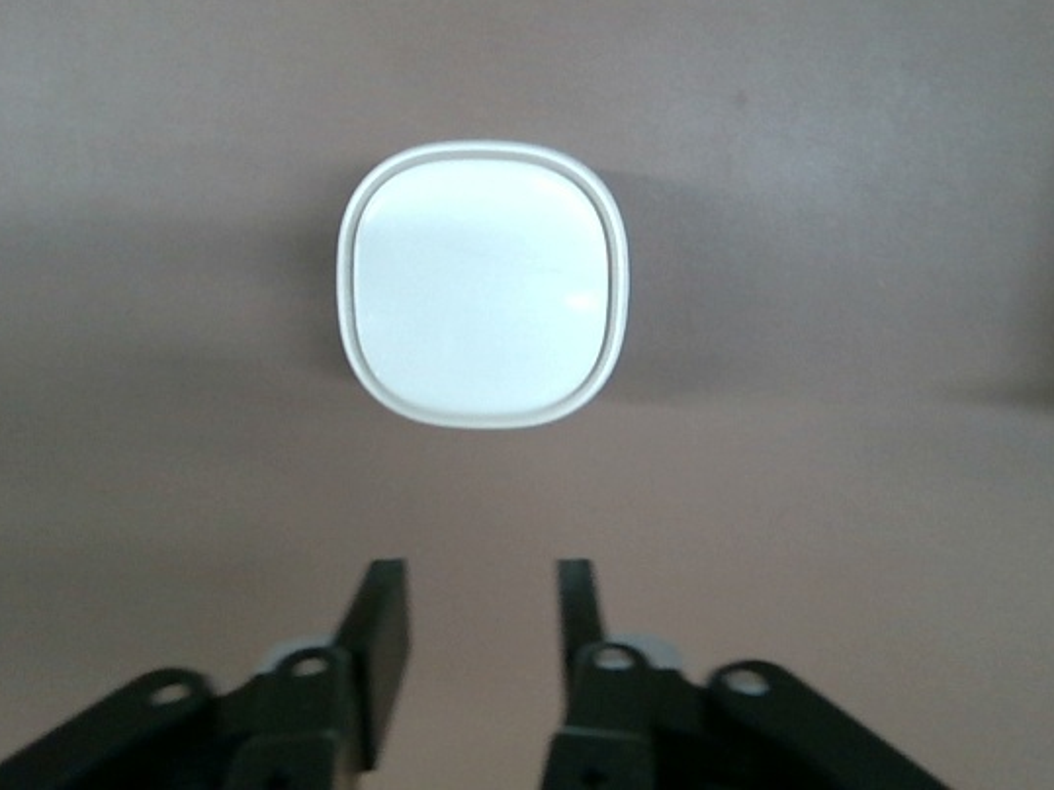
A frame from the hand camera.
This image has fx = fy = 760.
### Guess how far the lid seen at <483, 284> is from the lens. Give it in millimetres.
Roughly 338 millimetres.

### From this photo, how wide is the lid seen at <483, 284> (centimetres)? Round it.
Roughly 13 centimetres.

